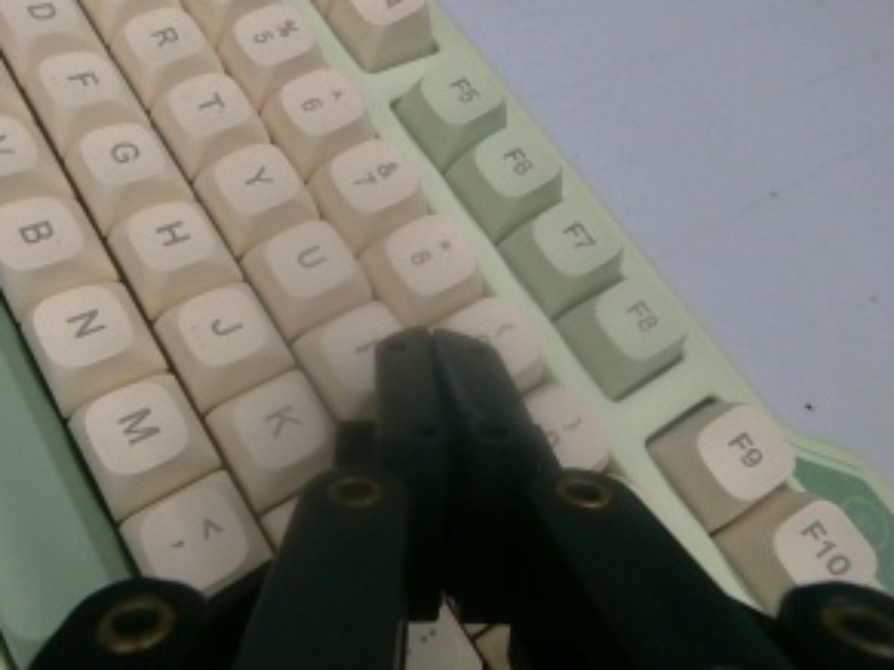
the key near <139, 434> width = 1.7 cm
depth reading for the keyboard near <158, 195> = 11.6 cm
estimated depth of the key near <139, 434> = 9.8 cm
